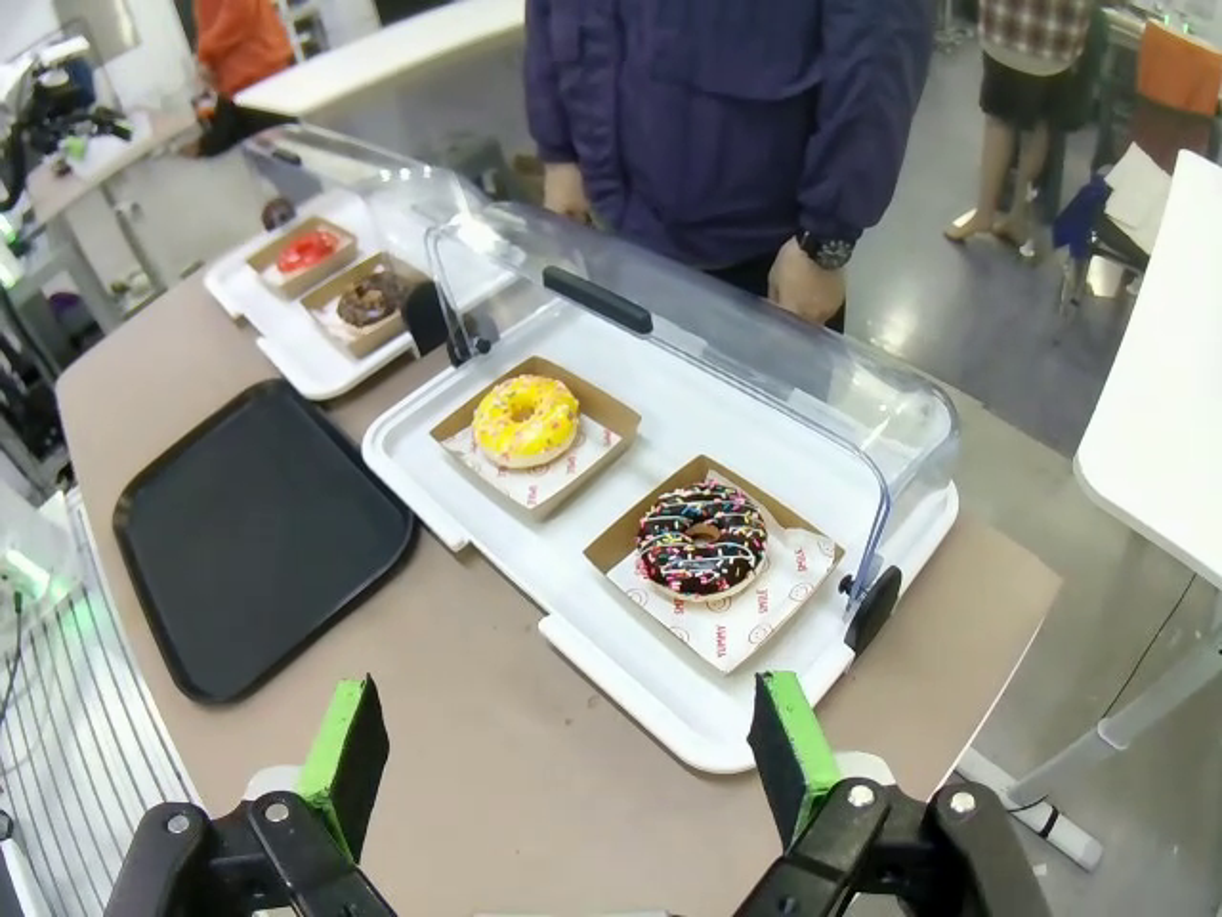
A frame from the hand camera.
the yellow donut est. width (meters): 0.095
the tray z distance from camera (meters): 0.593
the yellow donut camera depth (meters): 0.589
